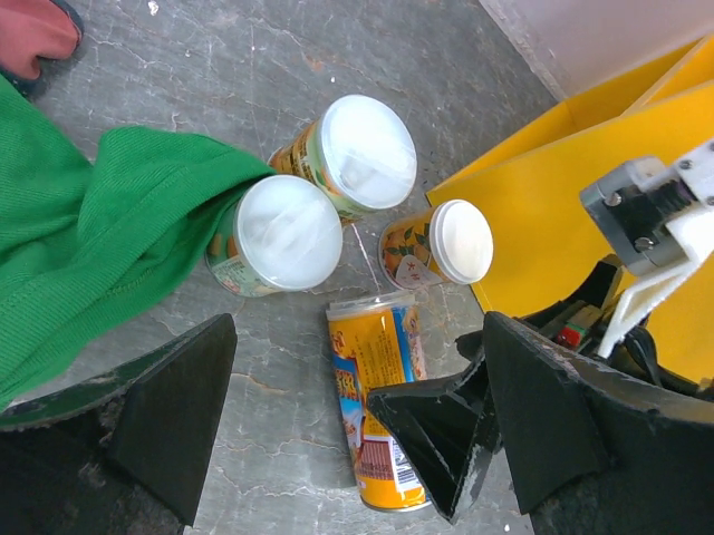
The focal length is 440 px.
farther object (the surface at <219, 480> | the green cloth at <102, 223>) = surface at <219, 480>
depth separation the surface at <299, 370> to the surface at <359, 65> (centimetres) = 8.2
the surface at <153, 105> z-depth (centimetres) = 28.1
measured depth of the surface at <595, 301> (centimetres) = 23.4
